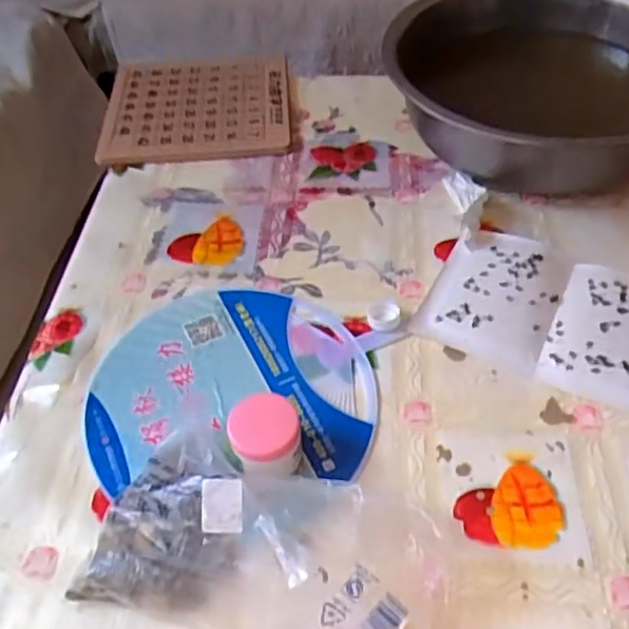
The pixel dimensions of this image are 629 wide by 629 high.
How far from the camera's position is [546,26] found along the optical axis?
96.9cm

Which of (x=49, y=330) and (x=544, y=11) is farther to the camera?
(x=544, y=11)

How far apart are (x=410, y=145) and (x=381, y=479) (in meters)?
0.541

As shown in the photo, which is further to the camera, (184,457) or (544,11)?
(544,11)

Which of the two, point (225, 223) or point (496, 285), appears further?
point (225, 223)

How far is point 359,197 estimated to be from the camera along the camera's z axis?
0.802 metres

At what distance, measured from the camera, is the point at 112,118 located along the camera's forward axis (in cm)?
90.8

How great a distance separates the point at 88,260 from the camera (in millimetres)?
744

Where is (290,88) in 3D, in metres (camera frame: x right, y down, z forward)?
(-0.035, -0.335, 0.970)

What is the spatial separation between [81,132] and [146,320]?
2.856 feet

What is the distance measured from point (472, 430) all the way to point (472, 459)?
0.089 feet

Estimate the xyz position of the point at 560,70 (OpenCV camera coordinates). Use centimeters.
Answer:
(38.3, -38.0, 102.0)

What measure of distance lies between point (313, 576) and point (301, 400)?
0.186 meters

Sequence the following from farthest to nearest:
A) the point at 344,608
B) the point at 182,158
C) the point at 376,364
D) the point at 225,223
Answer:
the point at 182,158 → the point at 225,223 → the point at 376,364 → the point at 344,608

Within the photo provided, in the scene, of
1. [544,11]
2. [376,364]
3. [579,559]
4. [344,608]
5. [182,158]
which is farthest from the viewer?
[544,11]

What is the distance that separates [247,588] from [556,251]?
469 mm

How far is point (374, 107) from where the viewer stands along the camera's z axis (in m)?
0.920

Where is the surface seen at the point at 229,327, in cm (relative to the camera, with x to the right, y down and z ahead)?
(-8.6, 1.3, 66.4)

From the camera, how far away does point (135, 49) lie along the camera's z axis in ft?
4.894

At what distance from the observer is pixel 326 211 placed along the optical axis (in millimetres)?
787

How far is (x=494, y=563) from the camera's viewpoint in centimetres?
49.7

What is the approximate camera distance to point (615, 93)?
1.079 m

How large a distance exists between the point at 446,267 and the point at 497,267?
0.171 feet
